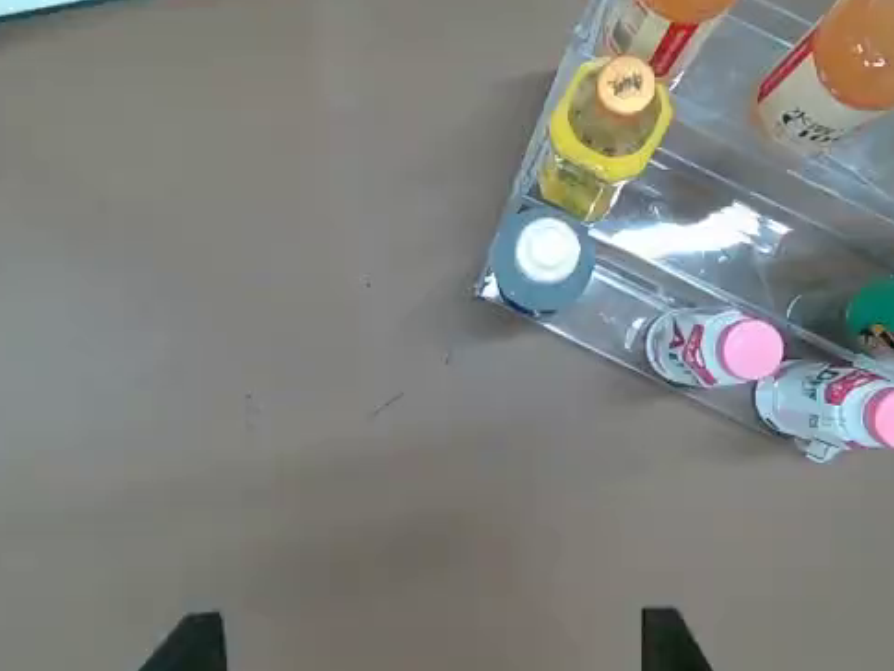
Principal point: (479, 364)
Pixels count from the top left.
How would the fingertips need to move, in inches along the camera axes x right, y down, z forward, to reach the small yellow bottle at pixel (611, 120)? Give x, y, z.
(2.9, -7.0, 7.9)
